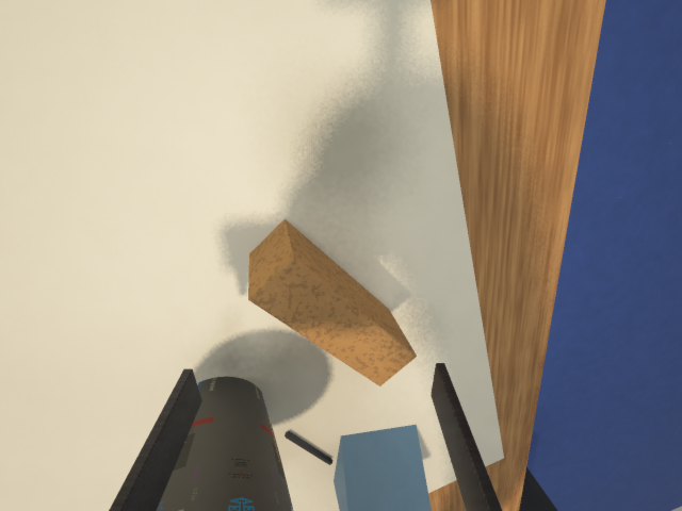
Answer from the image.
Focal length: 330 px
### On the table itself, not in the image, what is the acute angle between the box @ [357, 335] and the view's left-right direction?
About 48 degrees.

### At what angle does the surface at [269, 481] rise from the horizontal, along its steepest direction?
About 81 degrees.

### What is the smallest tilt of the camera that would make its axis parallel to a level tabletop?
About 59 degrees.

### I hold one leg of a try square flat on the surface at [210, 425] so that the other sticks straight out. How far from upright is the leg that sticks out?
About 80 degrees.

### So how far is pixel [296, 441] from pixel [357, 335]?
About 13.3 cm.

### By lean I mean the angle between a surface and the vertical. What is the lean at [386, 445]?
About 39 degrees.

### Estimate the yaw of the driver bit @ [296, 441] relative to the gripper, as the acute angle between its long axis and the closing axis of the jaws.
About 57 degrees.

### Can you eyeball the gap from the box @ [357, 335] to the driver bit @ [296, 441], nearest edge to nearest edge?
About 9.2 cm.

